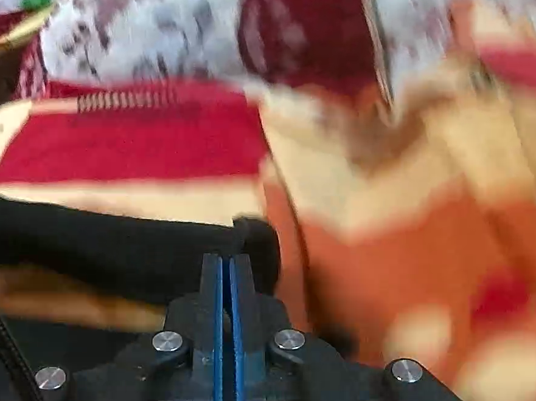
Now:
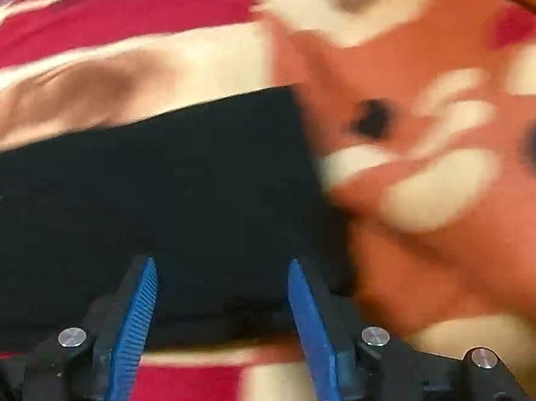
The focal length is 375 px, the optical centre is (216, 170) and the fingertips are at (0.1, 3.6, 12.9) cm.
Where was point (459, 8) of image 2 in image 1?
[462, 232]
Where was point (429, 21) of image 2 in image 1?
[431, 232]
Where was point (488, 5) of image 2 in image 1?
[488, 250]
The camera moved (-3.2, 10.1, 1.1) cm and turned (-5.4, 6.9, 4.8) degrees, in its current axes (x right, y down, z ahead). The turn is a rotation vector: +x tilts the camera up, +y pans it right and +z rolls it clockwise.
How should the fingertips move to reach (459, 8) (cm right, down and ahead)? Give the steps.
Same point in image 1: (462, 232)
Lens distortion: too large to triangulate
Depth ≈ 16.8 cm
Right of the camera ≈ 14.0 cm
Down from the camera ≈ -9.3 cm
From the fingertips = (right, down, depth) - fingertips = (14.0, -9.3, 16.8) - (0.1, 3.6, 12.9) = (13.9, -12.9, 3.9) cm
Is that point where the fingertips would close? no
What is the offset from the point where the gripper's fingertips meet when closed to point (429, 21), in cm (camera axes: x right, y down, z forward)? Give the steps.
Same point in image 1: (431, 232)
Lens distortion: too large to triangulate
Depth ≈ 19.3 cm
Right of the camera ≈ 13.3 cm
Down from the camera ≈ -9.3 cm
From the fingertips = (right, down, depth) - fingertips = (13.3, -9.3, 19.3) - (0.1, 3.6, 12.9) = (13.2, -12.9, 6.4) cm
Is that point where the fingertips would close? no
